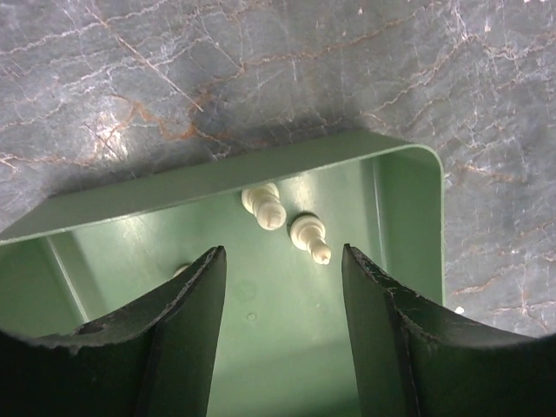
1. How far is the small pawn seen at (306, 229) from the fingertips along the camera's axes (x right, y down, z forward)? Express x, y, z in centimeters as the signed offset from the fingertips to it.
1.1, -0.8, 5.3
